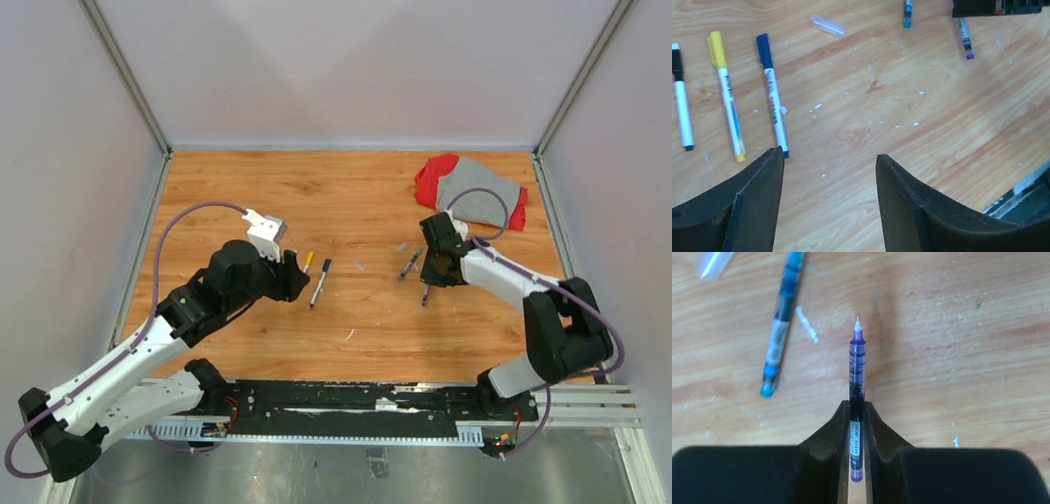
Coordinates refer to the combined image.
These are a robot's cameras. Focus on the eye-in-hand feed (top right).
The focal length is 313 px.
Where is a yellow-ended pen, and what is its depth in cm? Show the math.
Position in the image: (725, 95)
Endpoints: (712, 32), (739, 161)
Span in the image = √((739 − 712)² + (161 − 32)²) = 132 px
True span ≈ 13.9 cm
Distance = focal length × true span ÷ span in the image = 313 × 13.9 ÷ 132 = 33.0 cm
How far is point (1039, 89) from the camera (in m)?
0.453
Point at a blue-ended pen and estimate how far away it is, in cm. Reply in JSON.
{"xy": [771, 95], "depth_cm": 33.6}
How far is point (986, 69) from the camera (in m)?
0.433
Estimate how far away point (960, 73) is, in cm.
42.0
